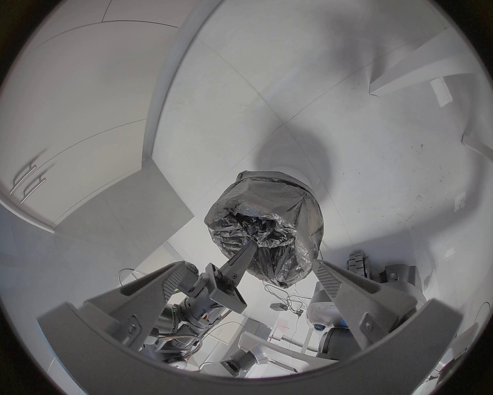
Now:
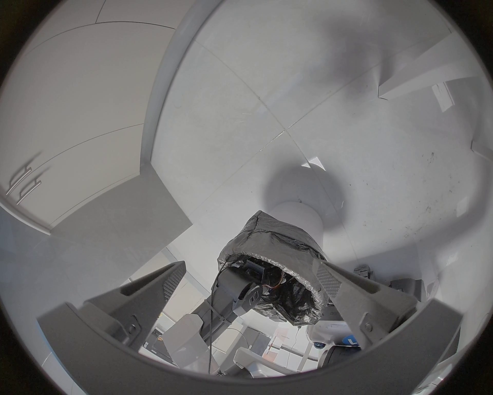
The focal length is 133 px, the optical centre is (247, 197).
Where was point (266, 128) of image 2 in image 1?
[266, 122]
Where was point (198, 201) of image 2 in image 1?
[201, 193]
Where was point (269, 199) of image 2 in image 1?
hidden
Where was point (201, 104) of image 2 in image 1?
[203, 99]
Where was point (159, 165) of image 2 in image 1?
[161, 159]
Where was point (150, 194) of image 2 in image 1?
[152, 187]
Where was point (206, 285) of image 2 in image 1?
hidden
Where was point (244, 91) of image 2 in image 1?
[245, 87]
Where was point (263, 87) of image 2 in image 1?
[262, 84]
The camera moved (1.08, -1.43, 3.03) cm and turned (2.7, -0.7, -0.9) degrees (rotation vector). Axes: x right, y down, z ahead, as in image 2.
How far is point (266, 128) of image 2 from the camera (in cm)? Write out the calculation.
Match in image 1: (266, 122)
Lens distortion: too large to triangulate
Depth: about 32.4 cm
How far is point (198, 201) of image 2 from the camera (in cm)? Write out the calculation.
Match in image 1: (201, 193)
Lens distortion: small
Without the rotation = (201, 193) rotated by (-2.7, 0.7, 0.9) degrees = (203, 199)
Shift in x = 203 - 198 = 5 px, too small to triangulate
Depth: about 65.0 cm
